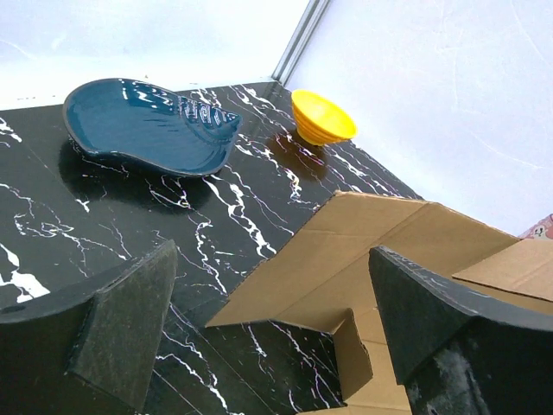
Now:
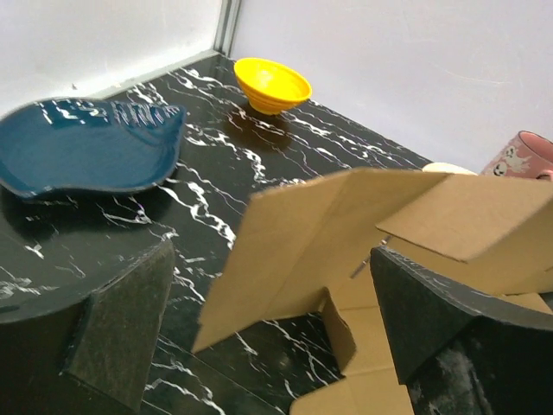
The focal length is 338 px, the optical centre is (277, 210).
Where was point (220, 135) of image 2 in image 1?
[266, 150]
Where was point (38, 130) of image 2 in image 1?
[114, 102]
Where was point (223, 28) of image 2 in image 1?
[284, 62]
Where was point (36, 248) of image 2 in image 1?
[85, 203]
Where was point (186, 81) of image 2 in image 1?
[243, 97]
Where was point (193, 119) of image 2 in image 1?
[244, 130]
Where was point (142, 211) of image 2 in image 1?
[184, 196]
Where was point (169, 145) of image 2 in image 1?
[221, 146]
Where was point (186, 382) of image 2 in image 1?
[195, 364]
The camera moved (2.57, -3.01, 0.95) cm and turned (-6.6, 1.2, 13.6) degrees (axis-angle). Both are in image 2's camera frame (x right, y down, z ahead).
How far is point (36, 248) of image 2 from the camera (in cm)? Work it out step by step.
Match in image 1: (85, 203)
Lens distortion: small
With the camera's turn undone = (85, 203) rotated by (6.6, -1.2, -13.6) degrees = (75, 211)
Shift in x = 75 - 36 = 39 px
Pixels from centre = 75 - 277 = -202 px
Depth = (focal length × move right - pixels from centre × move ahead) / shift = (338 × 2.57 - (-202) × 0.95) / 39 = (868.66 - (-191.9)) / 39 = 1060.56 / 39 = 27.2 cm
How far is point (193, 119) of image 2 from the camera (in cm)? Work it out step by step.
Match in image 1: (244, 130)
Lens distortion: small
With the camera's turn undone = (244, 130) rotated by (6.6, -1.2, -13.6) degrees = (212, 99)
Shift in y = 99 - 119 = -20 px
Pixels from centre = 99 - 210 = -111 px
Depth = (focal length × move down - pixels from centre × move ahead) / shift = (338 × (-3.01) - (-111) × 0.95) / (-20) = (-1017.38 - (-105.45)) / (-20) = -911.93 / (-20) = 45.6 cm
